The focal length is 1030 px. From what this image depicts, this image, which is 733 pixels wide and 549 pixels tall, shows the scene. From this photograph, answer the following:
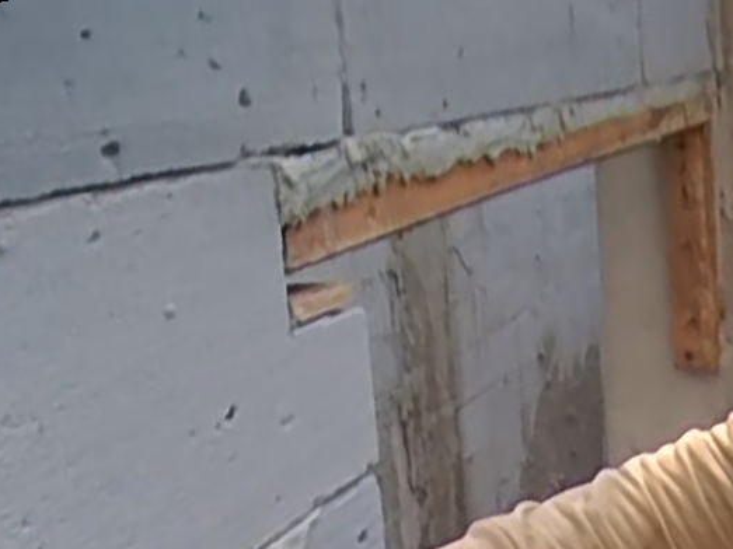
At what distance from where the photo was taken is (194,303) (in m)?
0.48

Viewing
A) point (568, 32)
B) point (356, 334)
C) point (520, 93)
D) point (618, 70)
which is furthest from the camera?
point (618, 70)

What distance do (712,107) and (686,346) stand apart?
0.32 m

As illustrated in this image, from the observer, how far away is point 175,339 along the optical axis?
470 millimetres

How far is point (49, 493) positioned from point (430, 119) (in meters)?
0.37

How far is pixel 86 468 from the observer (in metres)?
0.43

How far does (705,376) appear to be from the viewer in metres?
1.40

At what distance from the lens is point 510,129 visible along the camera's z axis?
0.79m

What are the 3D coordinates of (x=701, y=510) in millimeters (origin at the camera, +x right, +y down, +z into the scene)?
(153, 108, 477)

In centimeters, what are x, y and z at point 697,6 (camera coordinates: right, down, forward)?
(38.7, -31.4, 121.9)

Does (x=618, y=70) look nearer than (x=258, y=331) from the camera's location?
No

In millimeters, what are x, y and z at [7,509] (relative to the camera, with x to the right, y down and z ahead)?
(-139, 91, 392)

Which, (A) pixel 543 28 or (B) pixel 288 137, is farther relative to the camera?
(A) pixel 543 28

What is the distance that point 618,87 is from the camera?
3.333 ft

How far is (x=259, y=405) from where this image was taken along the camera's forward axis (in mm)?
525

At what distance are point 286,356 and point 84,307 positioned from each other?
145 millimetres

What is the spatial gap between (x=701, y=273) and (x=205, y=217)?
1.03m

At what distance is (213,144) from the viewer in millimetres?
483

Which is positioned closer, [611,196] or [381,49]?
[381,49]

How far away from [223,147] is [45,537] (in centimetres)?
19.6

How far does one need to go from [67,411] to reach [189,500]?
9.3cm

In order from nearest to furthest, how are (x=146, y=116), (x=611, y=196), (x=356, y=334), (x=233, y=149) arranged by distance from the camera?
(x=146, y=116) → (x=233, y=149) → (x=356, y=334) → (x=611, y=196)

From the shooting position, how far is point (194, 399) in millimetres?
480
